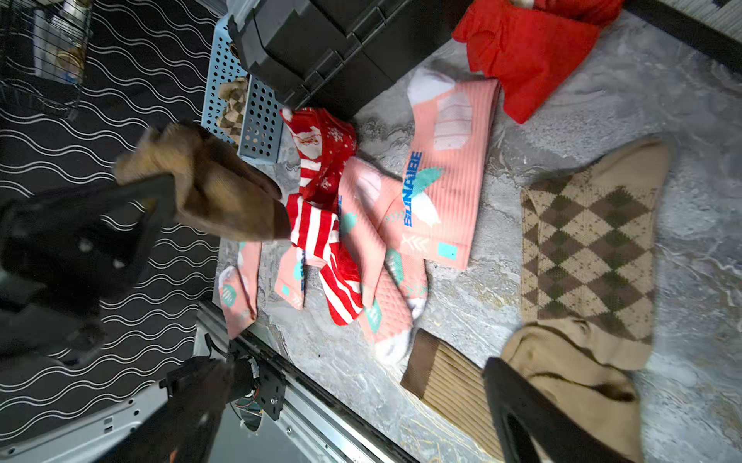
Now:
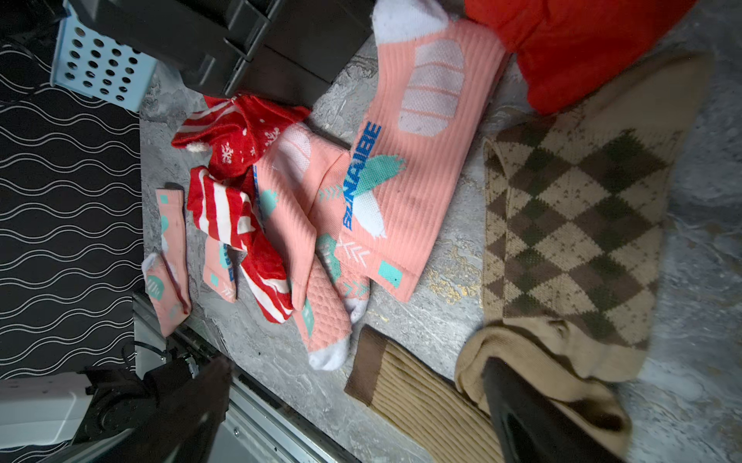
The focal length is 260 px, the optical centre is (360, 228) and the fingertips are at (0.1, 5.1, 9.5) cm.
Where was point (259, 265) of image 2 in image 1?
[343, 268]
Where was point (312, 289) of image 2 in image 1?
[380, 290]
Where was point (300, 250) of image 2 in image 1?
[372, 259]
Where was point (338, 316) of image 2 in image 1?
[402, 311]
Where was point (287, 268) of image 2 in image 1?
[360, 273]
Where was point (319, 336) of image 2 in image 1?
[386, 328]
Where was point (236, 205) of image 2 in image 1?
[326, 223]
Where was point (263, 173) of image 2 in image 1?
[347, 201]
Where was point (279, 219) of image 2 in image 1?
[357, 235]
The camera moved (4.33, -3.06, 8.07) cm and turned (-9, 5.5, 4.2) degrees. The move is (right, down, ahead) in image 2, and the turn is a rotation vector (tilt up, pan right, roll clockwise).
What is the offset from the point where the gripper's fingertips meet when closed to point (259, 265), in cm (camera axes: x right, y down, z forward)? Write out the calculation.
Match in image 1: (343, 268)
Lens distortion: small
With the camera's turn undone = (343, 268) rotated by (9, -5.5, -4.2) degrees = (320, 229)
Shift in x = 320 - 259 = 61 px
Pixels from centre = 320 - 360 = -40 px
Depth = (focal length * move right - pixels from centre * move ahead) / shift = (260 * 4.33 - (-40) * 8.07) / 61 = (1125.8 - (-322.8)) / 61 = 1448.6 / 61 = 23.7 cm
Right of the camera: about -9.2 cm
Down from the camera: about 3.2 cm
From the fingertips = (right, down, depth) - fingertips = (-9.2, 3.2, 23.7) - (0.1, 5.1, 9.5) = (-9.3, -1.9, 14.2) cm
Between the fingers? no
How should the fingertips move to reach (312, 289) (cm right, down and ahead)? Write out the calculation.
Match in image 1: (380, 290)
Lens distortion: small
With the camera's turn undone = (380, 290) rotated by (9, -5.5, -4.2) degrees = (358, 247)
Shift in x = 358 - 312 = 46 px
Pixels from centre = 358 - 360 = -2 px
Depth = (focal length * move right - pixels from centre * move ahead) / shift = (260 * 4.33 - (-2) * 8.07) / 46 = (1125.8 - (-16.14)) / 46 = 1141.94 / 46 = 24.8 cm
Right of the camera: about -4.7 cm
Down from the camera: about 5.5 cm
From the fingertips = (right, down, depth) - fingertips = (-4.7, 5.5, 24.8) - (0.1, 5.1, 9.5) = (-4.8, 0.4, 15.3) cm
Between the fingers? no
